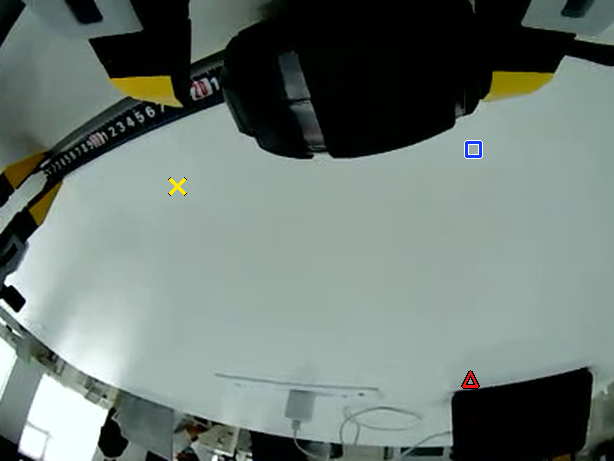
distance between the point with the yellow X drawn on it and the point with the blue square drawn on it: 20 cm
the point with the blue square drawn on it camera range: 16 cm
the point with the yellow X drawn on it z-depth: 22 cm
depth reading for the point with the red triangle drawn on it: 36 cm
